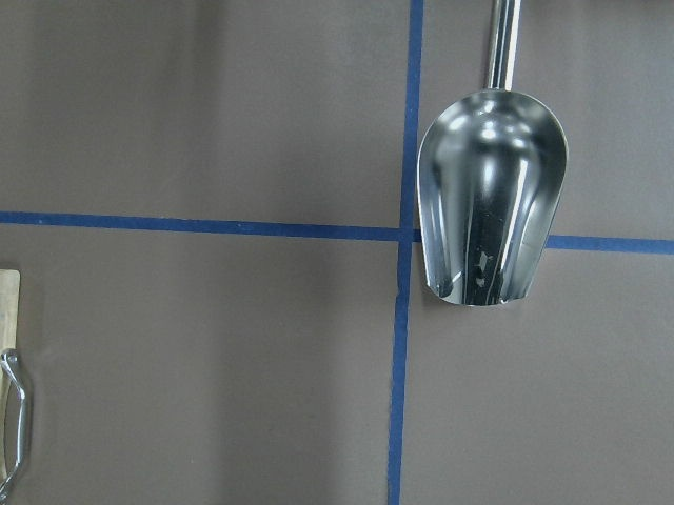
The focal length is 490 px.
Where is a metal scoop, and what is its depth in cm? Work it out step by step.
Pixel: (492, 153)
Edges: (423, 138), (564, 168)
Span in the image = √((564 − 423)² + (168 − 138)²) = 144 px
Actual span ≈ 9.4 cm
Distance = focal length × actual span ÷ span in the image = 490 × 9.4 ÷ 144 = 32.0 cm
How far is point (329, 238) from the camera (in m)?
0.369
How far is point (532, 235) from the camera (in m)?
0.330
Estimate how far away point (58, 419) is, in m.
0.378
